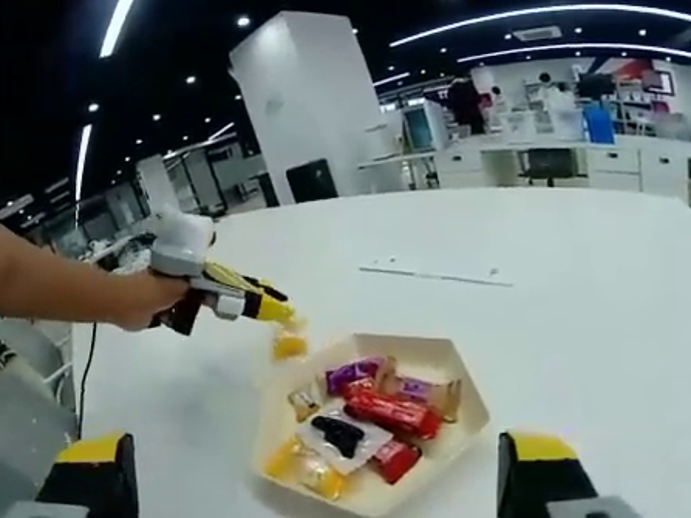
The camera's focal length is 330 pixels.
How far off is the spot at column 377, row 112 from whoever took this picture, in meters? 3.448 m
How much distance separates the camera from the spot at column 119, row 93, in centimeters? 306.3 cm
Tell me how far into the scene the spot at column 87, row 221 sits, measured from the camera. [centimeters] 467.9 cm
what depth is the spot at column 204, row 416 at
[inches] 13.1 in
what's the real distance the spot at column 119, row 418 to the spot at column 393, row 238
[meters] 0.648 m
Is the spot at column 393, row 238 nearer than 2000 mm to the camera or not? Yes
